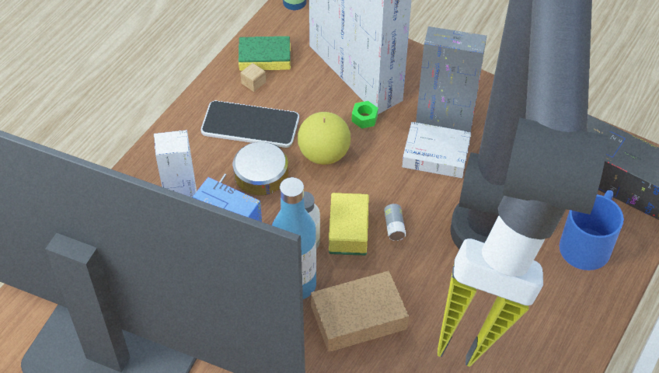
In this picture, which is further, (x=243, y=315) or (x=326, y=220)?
(x=326, y=220)

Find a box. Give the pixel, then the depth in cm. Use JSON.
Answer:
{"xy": [359, 311], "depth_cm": 148.1}

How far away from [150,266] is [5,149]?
21.0 centimetres

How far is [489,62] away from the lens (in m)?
2.748

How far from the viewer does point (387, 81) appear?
1.697 m

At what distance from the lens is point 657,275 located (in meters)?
2.358

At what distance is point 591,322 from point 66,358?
28.94 inches

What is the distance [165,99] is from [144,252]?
1.497 metres

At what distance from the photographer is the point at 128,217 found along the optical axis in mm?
1168

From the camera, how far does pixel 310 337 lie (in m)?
1.498

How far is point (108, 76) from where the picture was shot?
271.5 centimetres

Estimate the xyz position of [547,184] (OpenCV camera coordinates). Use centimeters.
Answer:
(21.0, -0.2, 102.5)

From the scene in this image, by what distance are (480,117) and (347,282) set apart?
408 millimetres

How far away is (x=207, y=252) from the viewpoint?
1156 mm

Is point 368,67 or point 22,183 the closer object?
point 22,183

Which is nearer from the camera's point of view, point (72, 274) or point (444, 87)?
point (72, 274)

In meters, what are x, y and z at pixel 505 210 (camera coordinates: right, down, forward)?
(0.178, 0.024, 1.077)

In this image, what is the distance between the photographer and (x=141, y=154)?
1.697 meters
